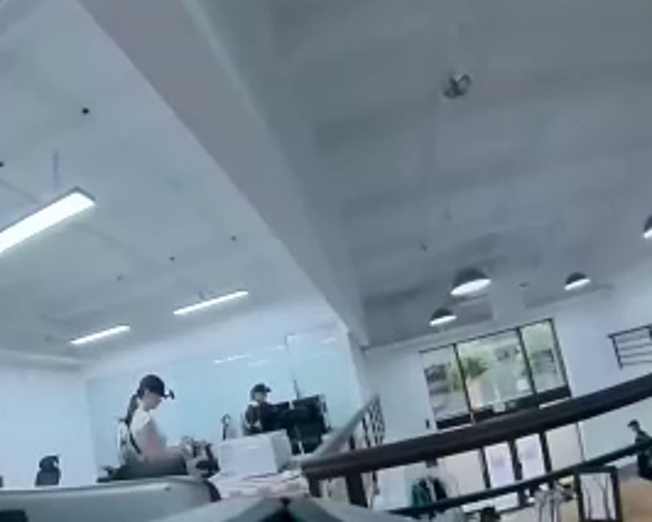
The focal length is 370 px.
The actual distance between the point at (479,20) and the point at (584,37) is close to 1.20 m.
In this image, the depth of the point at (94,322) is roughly 6.09 m.
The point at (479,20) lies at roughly 2.70 m from the camera.
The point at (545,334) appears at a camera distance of 7.16 m.
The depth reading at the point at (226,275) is 6.10 m.
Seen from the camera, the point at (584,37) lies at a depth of 2.91 m.
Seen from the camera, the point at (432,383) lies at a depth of 6.98 m.
